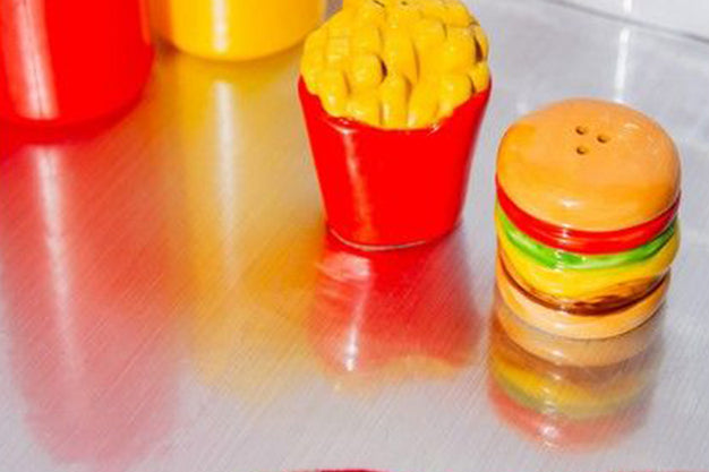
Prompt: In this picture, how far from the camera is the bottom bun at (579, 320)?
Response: 80.5 cm

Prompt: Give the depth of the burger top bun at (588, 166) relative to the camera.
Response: 77.6 cm

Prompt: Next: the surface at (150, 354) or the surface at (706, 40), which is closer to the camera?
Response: the surface at (150, 354)

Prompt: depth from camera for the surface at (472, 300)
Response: 83.9 cm

